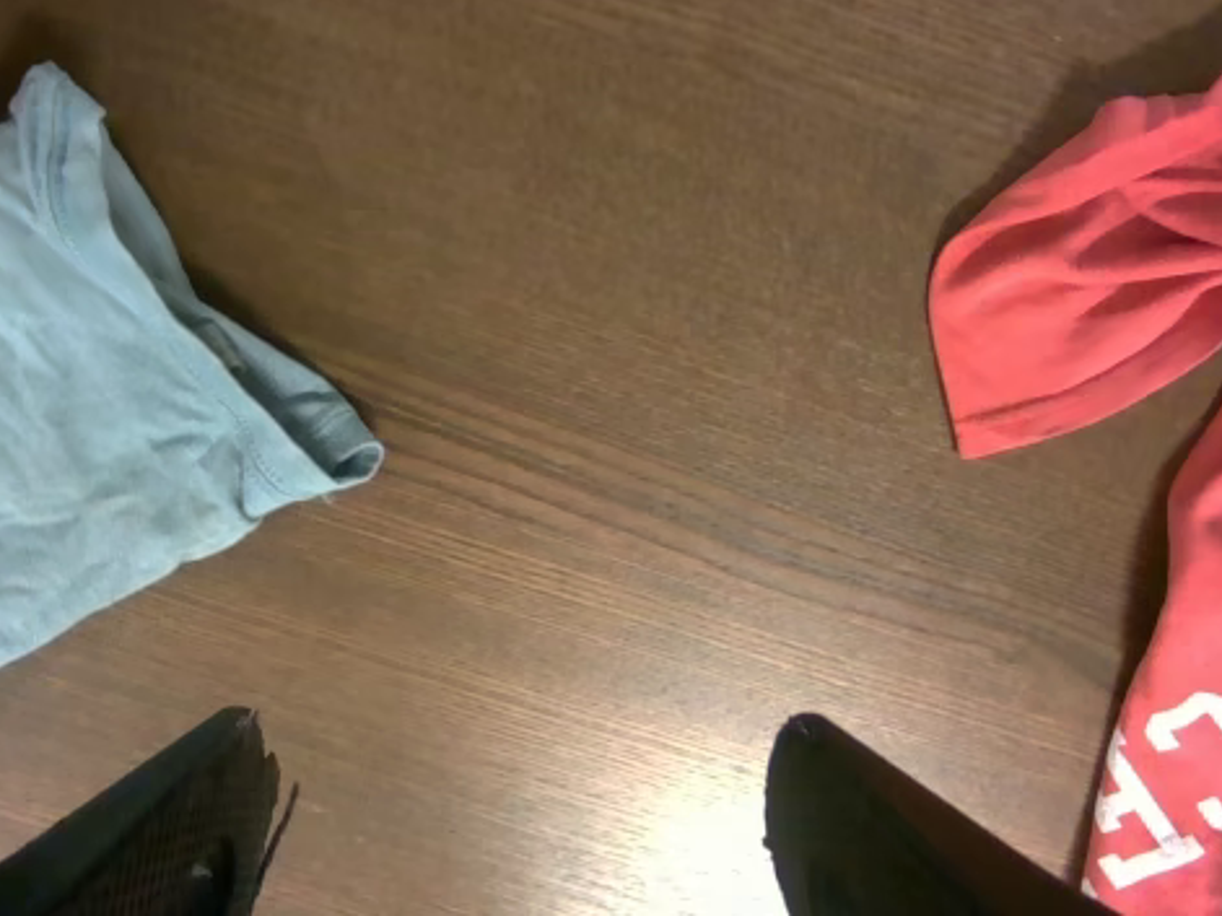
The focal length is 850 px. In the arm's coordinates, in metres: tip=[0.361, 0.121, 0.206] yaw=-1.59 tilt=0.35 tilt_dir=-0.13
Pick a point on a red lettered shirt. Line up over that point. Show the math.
Red lettered shirt: at (1166, 240)
Where the gripper would land: (496, 495)
Gap right in the picture: about 0.235 m
Gap up in the picture: about 0.094 m
Picture right, in the arm's axes = (cos(yaw), sin(yaw)) = (cos(-1.59), sin(-1.59)) = (-0.019, -1.000)
Picture up, in the arm's axes = (-sin(yaw), cos(yaw)) = (1.000, -0.019)
Move = gap right * picture right + gap up * picture up = 0.235 * (-0.019, -1.000) + 0.094 * (1.000, -0.019) = (0.090, -0.237) m
Goal = tip + move = (0.361, 0.121) + (0.090, -0.237) = (0.451, -0.116) m
Distance to move = sqrt(0.090^2 + (-0.237)^2) = 0.254 m
Lined up to begin with (within 0.02 m)? 0.254 >= 0.02, so no
